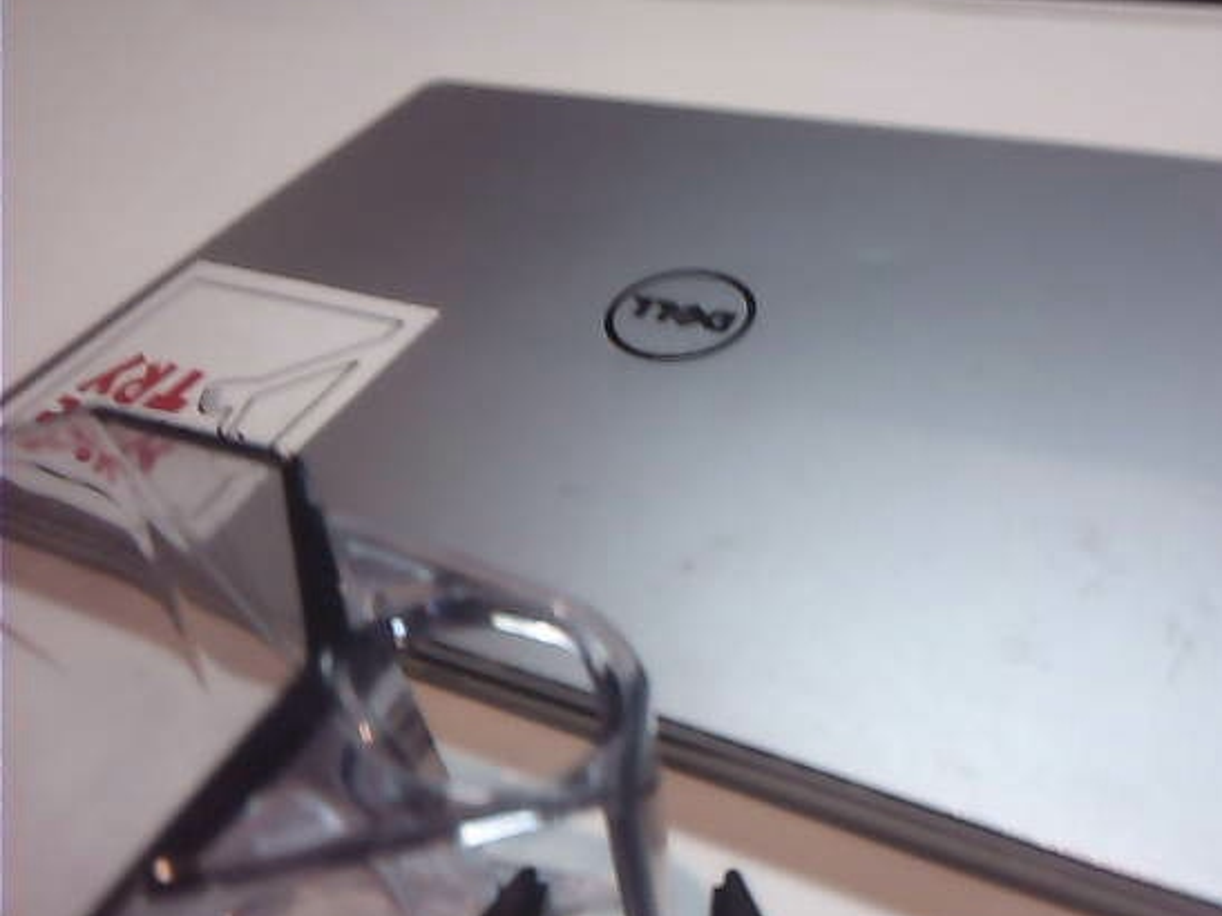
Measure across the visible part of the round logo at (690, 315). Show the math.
True size ≈ 3.9 cm
Edges: (606, 315), (753, 315)
Size in the image = 753 - 606 = 147 px
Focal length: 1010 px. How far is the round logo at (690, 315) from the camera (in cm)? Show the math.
Depth = focal length × true size / size in the image = 1010 × 3.9 / 147 = 26.8 cm
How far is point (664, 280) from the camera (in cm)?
27.8
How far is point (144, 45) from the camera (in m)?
0.510
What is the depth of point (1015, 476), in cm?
21.3
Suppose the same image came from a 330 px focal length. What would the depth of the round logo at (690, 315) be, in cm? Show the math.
Depth = focal length × true size / size in the image = 330 × 3.9 / 147 = 8.8 cm
